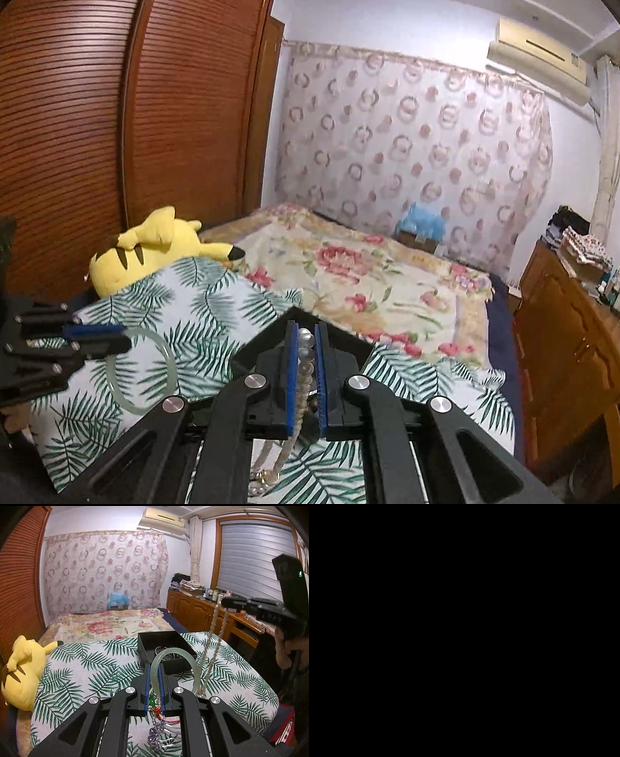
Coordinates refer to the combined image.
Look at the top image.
- camera depth of the yellow plush toy at (153, 250): 0.71 metres
- pixel (150, 350)/pixel (314, 105) closer to camera: pixel (150, 350)
- farthest of pixel (290, 172) and pixel (472, 242): pixel (290, 172)
